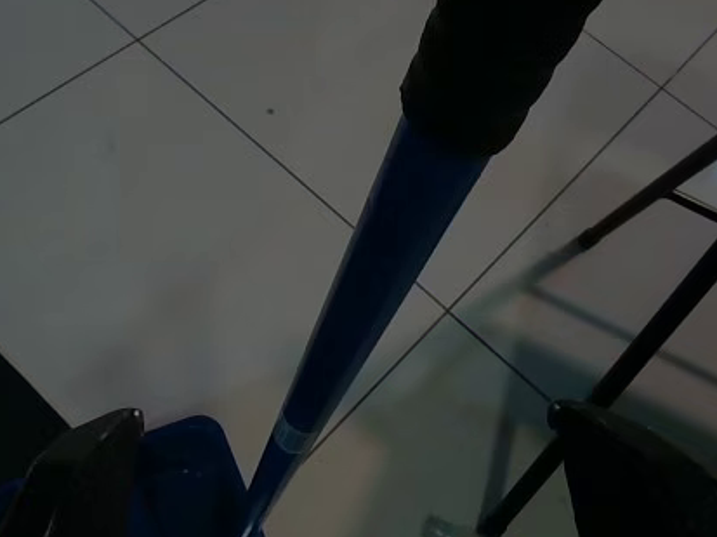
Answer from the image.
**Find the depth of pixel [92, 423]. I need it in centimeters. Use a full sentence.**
The distance between the lens and pixel [92, 423] is 9.9 centimeters.

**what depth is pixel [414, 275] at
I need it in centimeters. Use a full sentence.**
Looking through the camera, pixel [414, 275] is about 9.3 centimeters away.

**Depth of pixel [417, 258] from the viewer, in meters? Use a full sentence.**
Measured from the camera, pixel [417, 258] is 0.089 meters away.

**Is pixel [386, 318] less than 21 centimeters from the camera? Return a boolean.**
true

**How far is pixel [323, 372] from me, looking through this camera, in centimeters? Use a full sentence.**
The z-distance from the camera to pixel [323, 372] is 11.6 centimeters.

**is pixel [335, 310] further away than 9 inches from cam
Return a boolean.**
false

